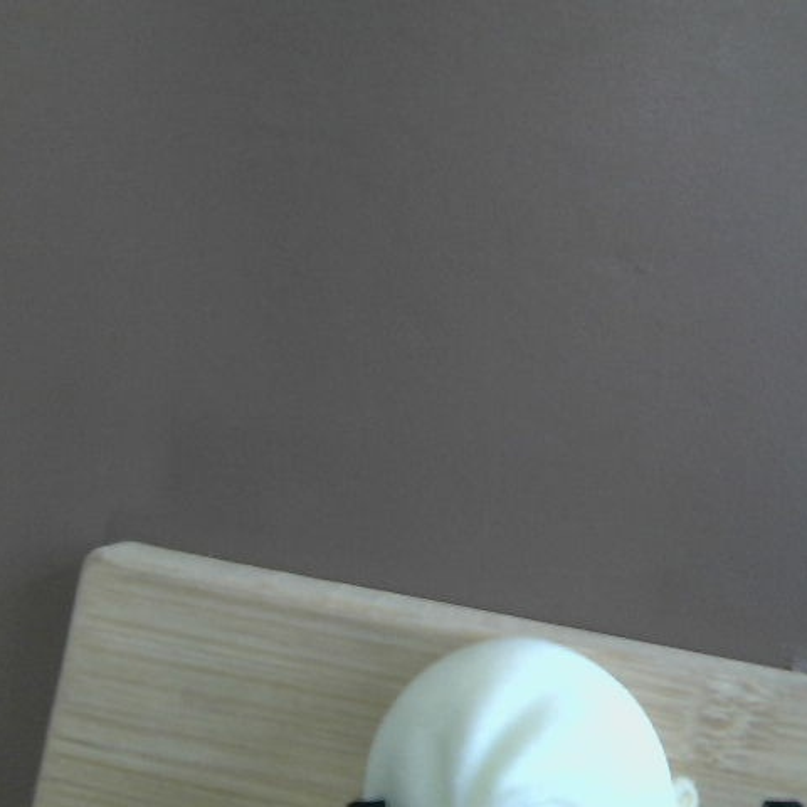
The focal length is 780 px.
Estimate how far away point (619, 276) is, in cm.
18.9
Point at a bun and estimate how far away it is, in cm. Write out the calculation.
Pixel: (522, 725)
Endpoints: (382, 722), (651, 722)
Size in pixels = 651 − 382 = 269 px
True size ≈ 5.2 cm
Distance = focal length × true size / size in pixels = 780 × 5.2 / 269 = 15.1 cm
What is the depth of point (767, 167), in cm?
19.0
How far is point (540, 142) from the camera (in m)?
0.192
